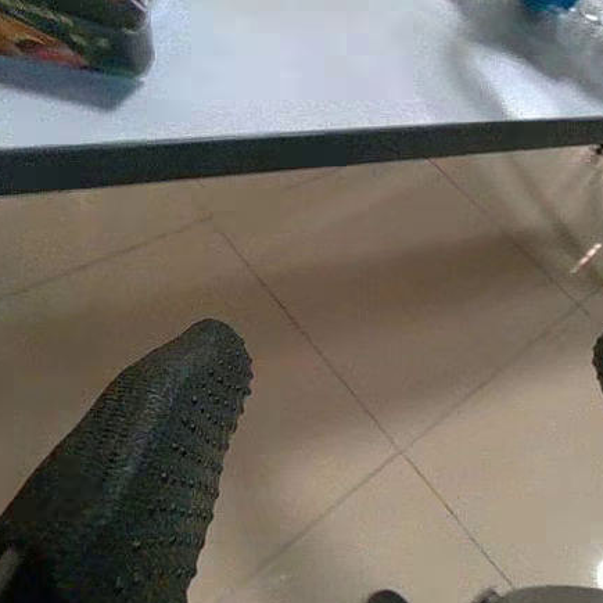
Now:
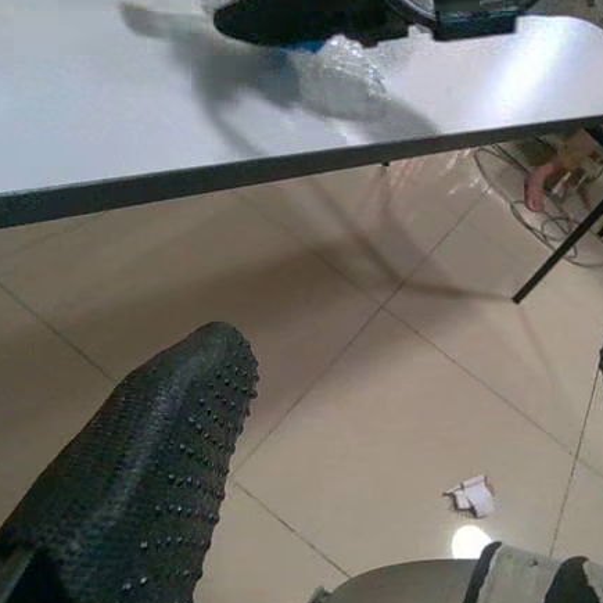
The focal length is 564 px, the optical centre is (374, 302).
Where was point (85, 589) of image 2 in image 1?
on the gripper
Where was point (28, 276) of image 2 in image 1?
[245, 229]
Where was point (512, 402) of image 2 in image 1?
out of view
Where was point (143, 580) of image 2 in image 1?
on the gripper
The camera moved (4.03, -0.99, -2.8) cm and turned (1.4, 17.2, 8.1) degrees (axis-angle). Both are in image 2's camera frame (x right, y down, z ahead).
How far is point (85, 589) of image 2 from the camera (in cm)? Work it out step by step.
Same point in image 1: it moves with the camera, so can't triangulate
Depth by eye ≈ 5.4 cm
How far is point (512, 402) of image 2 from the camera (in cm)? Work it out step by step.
Same point in image 1: out of view, so can't triangulate
Depth by eye ≈ 124.4 cm
